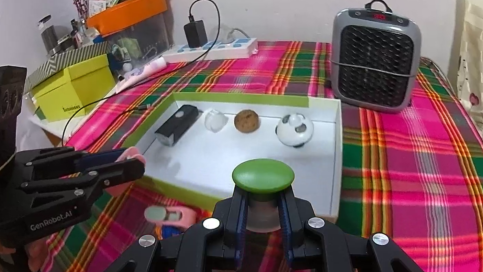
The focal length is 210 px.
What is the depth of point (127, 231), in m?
0.171
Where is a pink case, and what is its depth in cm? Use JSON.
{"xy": [169, 213], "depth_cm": 16.6}
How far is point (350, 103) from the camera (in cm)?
27.3
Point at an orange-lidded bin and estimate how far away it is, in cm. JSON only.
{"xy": [131, 9], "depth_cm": 43.5}
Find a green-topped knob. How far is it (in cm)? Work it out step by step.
Location: (262, 176)
Edges: (231, 176), (294, 176)
Span in the image = 294 - 231 = 63 px
Physical span ≈ 3.3 cm
Distance from the camera = focal length · physical span / span in the image = 210 · 3.3 / 63 = 11.0 cm
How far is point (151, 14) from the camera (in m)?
0.508
